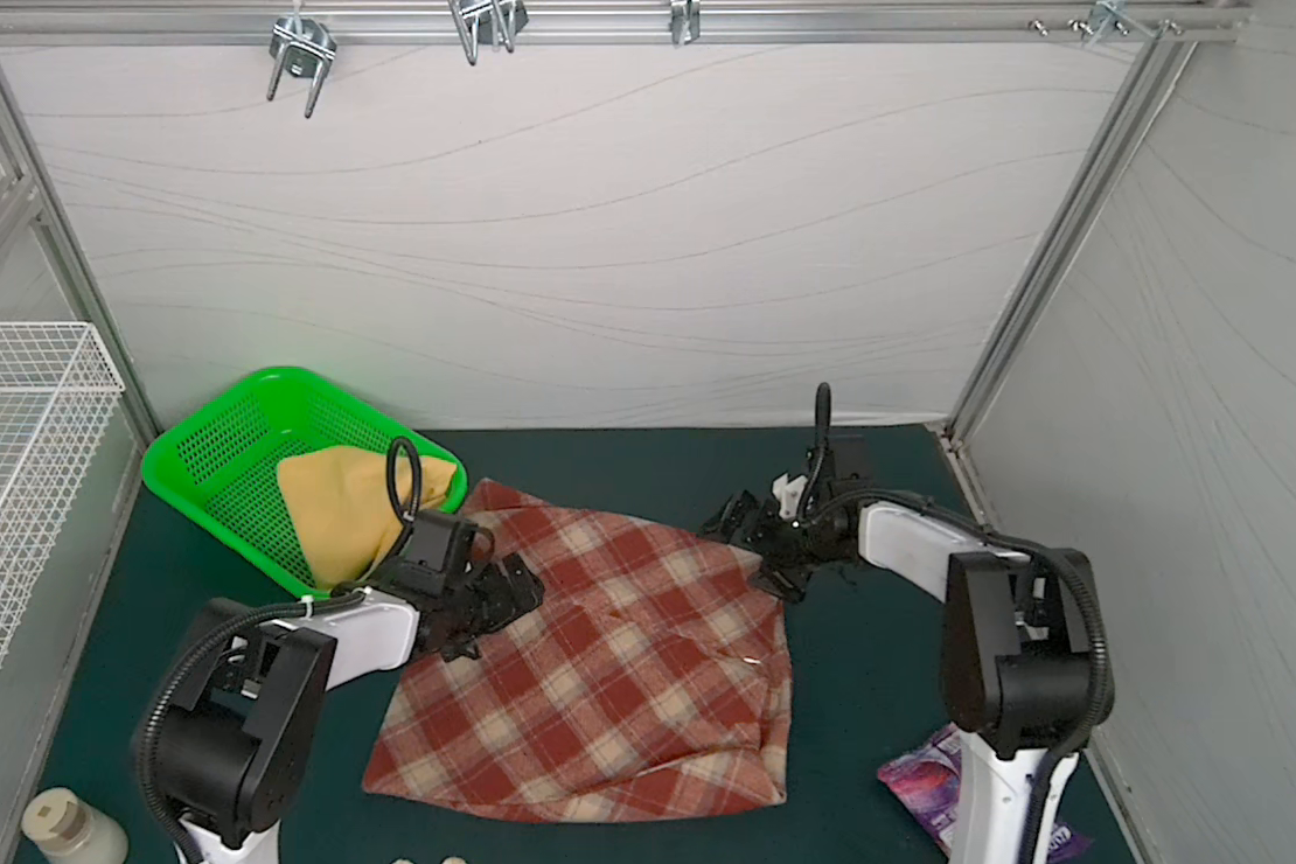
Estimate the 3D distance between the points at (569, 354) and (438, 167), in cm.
31.1
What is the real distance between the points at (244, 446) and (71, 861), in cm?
57.7
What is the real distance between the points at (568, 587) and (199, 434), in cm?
53.2
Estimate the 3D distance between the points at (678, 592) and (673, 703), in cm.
15.0
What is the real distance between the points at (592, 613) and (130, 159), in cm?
72.9
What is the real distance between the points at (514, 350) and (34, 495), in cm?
64.1
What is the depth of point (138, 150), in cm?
94.3
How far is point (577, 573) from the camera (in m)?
1.06
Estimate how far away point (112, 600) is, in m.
1.06
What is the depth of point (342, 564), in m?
1.01
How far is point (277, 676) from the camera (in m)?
0.53
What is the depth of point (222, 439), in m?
1.16
